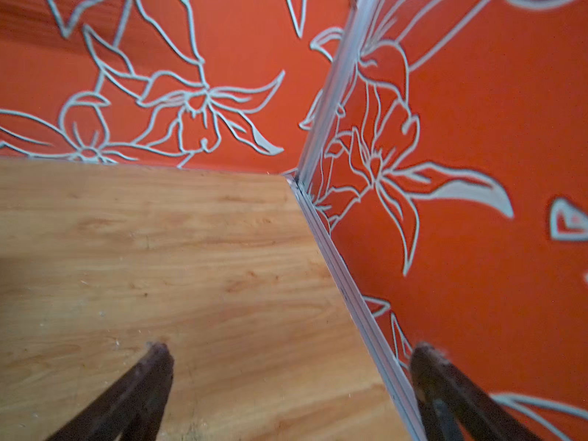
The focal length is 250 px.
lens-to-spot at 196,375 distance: 0.277m
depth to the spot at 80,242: 0.344m
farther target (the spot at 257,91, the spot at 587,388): the spot at 257,91
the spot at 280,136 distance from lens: 0.584m
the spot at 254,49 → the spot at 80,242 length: 0.410m
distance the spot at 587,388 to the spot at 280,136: 0.568m
